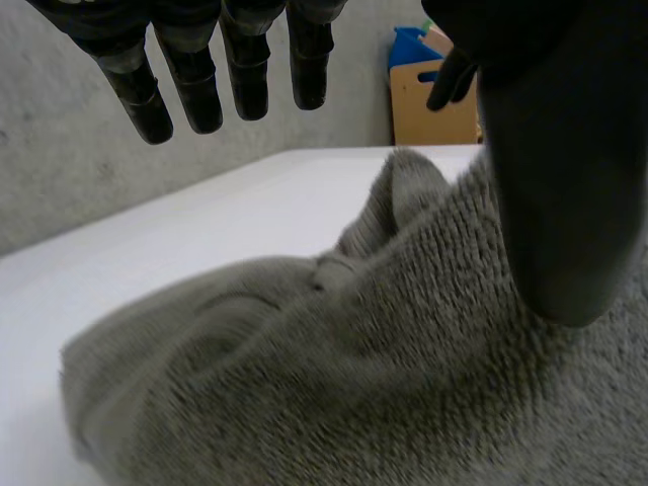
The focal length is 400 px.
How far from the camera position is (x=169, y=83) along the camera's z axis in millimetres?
710

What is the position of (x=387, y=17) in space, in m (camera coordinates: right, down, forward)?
(0.208, -0.766, 1.321)

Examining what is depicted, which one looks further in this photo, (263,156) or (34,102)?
(263,156)

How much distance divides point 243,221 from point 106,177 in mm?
294

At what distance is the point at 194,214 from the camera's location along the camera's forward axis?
1.907 ft

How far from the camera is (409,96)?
126.7 cm

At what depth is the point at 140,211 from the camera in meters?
0.653

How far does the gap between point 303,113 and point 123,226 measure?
59.2cm

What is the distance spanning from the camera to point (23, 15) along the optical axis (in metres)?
0.529

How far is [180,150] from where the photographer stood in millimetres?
746

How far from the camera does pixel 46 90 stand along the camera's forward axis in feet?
1.831

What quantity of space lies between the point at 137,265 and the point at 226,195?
251 millimetres

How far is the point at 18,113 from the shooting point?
53.5cm

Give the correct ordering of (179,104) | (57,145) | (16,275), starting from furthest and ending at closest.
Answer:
1. (179,104)
2. (57,145)
3. (16,275)

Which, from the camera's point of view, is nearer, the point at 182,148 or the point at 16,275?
the point at 16,275

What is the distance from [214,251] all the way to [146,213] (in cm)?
27.0

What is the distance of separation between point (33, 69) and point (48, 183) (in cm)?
15.6

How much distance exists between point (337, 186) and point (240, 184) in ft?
0.685

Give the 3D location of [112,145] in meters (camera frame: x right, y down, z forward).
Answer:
(-0.345, -0.165, 0.642)

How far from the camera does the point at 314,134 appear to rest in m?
1.070

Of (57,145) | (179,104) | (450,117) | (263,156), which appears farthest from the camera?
(450,117)

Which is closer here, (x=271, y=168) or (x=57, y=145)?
(x=57, y=145)

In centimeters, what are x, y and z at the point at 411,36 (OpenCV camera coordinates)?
(27.2, -65.9, 124.1)
